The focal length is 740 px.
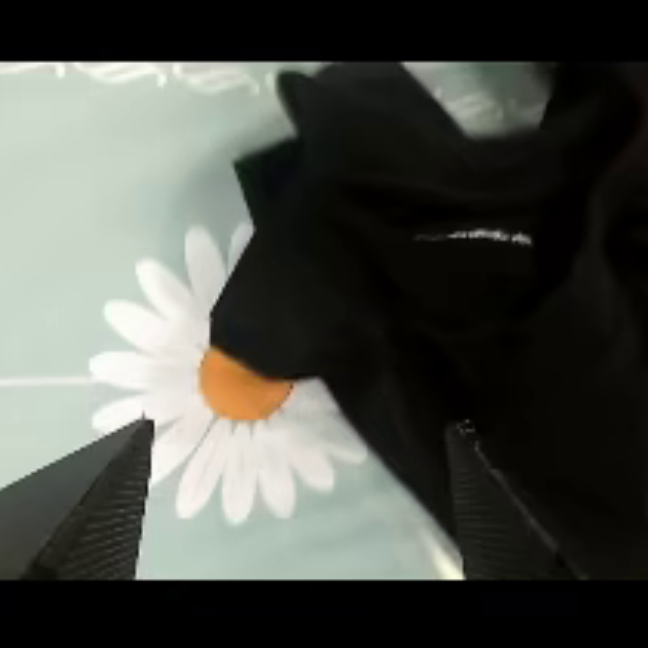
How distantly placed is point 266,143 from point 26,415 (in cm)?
13.5

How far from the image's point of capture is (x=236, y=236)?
283mm

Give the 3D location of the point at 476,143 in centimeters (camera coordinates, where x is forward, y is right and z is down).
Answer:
(30.4, 6.2, -7.4)

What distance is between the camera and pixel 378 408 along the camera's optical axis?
0.991 ft

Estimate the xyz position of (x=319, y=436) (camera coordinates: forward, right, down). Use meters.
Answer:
(0.304, -0.002, 0.046)

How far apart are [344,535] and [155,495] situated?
82 mm

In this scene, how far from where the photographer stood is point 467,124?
0.308 meters

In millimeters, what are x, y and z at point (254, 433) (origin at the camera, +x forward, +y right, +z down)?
(295, -28, 44)

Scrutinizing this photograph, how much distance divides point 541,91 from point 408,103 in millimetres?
65

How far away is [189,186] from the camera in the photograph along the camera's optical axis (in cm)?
27.6

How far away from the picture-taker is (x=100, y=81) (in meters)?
0.262

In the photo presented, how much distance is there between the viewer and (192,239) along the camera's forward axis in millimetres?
278

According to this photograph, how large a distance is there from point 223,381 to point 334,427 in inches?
2.01

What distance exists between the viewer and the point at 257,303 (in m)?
0.280

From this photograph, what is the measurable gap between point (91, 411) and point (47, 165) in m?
0.090

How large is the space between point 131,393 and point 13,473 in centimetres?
5.1

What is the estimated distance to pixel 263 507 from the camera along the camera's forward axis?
0.984 feet

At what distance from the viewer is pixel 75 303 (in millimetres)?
268
